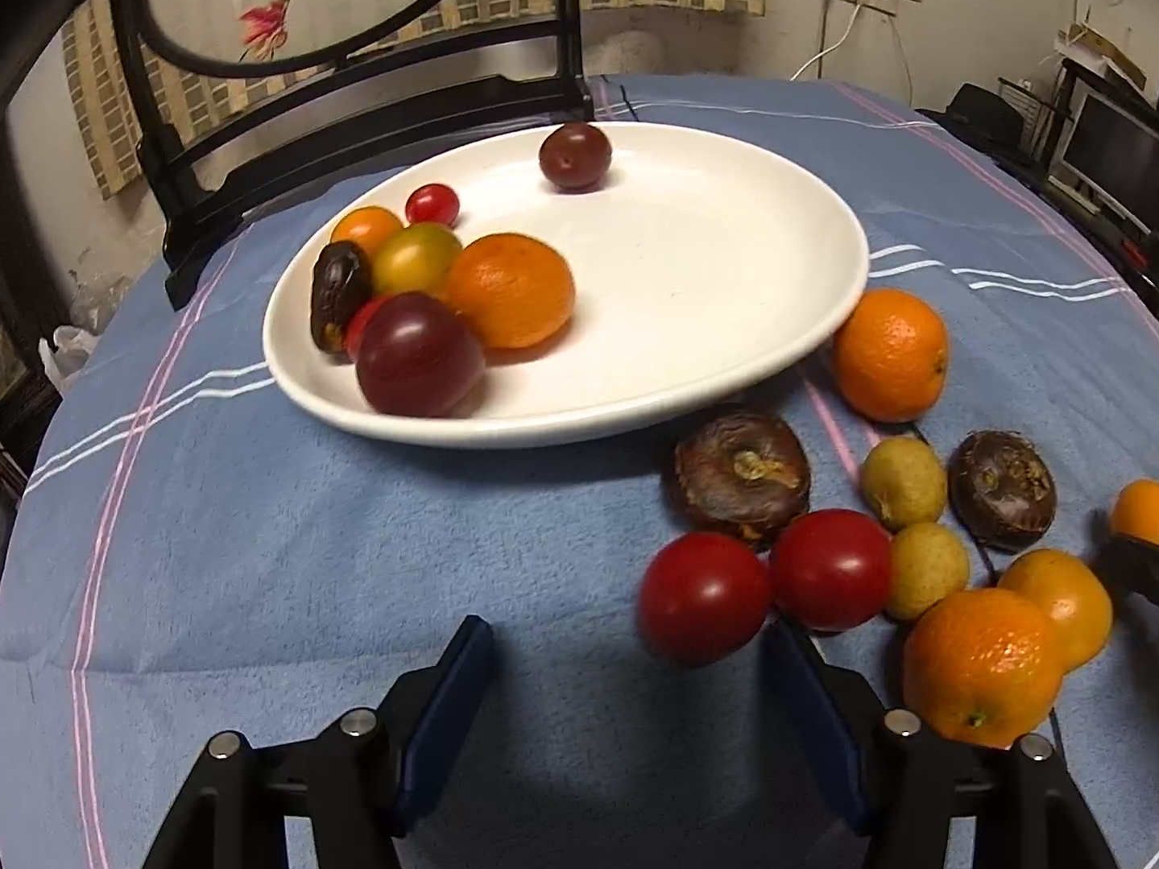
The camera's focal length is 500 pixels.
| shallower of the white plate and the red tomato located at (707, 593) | The red tomato. |
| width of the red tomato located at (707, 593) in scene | 28 mm. |
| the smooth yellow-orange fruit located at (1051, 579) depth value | 92 mm. |
